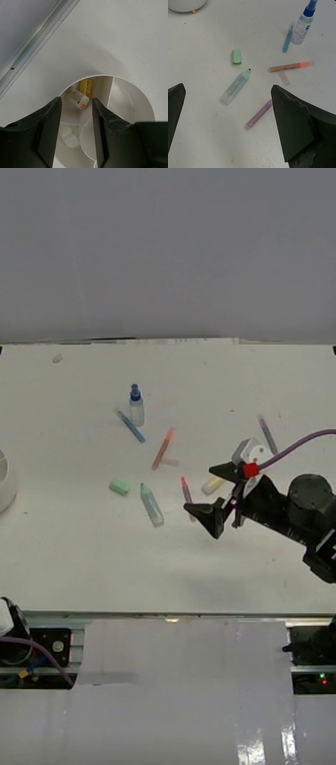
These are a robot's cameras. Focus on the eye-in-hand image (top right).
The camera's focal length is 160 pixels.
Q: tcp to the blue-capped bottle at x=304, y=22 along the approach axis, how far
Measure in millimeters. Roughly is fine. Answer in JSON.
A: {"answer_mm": 255}
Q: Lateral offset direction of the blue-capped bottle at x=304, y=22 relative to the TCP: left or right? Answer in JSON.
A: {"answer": "right"}
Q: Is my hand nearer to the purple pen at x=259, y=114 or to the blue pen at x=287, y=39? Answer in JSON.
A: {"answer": "purple pen"}
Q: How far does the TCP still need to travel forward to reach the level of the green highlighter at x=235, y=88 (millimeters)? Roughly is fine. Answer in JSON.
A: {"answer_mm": 117}
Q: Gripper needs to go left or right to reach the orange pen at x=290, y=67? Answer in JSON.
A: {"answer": "right"}
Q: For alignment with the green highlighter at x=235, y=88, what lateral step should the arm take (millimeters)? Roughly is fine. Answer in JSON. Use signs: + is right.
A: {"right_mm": 8}
